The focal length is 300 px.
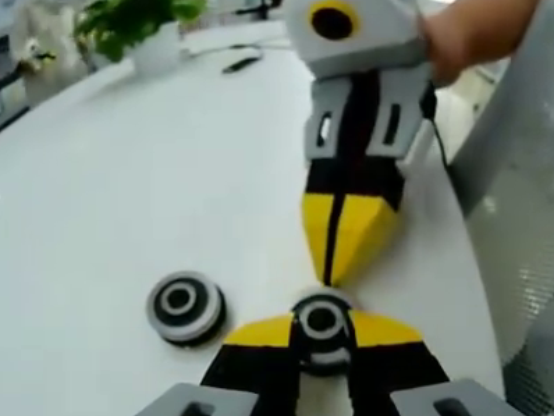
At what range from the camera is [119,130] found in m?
0.400

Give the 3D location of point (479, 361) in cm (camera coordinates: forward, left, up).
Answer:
(10.8, -9.6, -8.0)

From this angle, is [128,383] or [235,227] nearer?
[128,383]

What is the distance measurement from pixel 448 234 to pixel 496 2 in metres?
0.227

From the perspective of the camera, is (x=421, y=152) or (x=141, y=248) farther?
(x=141, y=248)

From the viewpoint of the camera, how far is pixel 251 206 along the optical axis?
0.225 metres

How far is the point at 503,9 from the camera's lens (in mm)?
166

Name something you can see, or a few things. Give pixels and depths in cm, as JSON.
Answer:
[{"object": "wheel", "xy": [323, 324], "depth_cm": 13.0}]

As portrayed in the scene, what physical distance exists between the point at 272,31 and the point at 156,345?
4.033 ft

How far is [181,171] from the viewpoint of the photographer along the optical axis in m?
0.277

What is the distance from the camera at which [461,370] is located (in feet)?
0.352

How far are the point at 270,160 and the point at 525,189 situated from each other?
0.219 m

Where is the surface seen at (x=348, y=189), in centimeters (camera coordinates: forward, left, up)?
(14.8, -3.7, 0.9)

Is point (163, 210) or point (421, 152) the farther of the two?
point (163, 210)

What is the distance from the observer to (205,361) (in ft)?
0.444

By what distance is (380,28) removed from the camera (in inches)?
5.02

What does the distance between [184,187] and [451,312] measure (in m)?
0.228

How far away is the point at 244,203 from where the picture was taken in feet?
0.751
